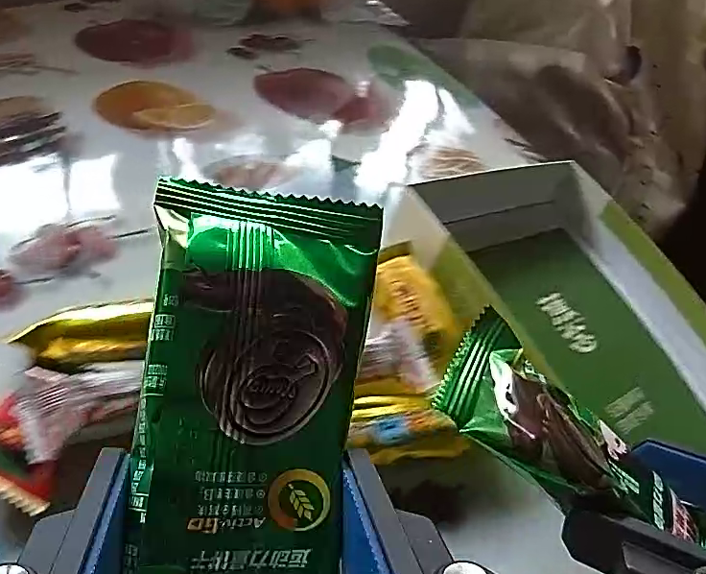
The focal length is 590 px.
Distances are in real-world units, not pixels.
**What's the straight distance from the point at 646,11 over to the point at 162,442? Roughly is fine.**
roughly 71cm

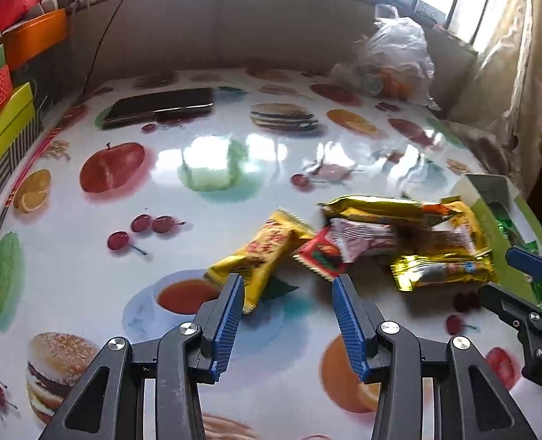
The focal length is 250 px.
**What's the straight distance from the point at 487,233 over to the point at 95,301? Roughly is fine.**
roughly 37cm

